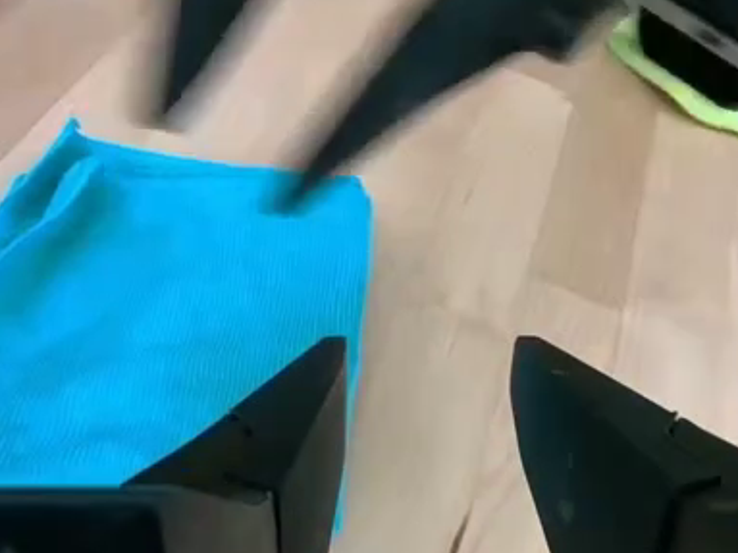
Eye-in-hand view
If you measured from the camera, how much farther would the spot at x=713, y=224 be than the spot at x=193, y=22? ~0.183 m
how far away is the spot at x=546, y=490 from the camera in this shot ~0.090 m
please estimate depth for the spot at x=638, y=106 ~0.354 m
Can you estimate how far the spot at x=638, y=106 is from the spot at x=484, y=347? ~0.189 m
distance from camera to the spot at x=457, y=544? ~0.221 m
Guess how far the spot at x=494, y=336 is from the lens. ~0.265 m
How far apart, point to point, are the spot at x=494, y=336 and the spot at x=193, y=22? ~0.180 m
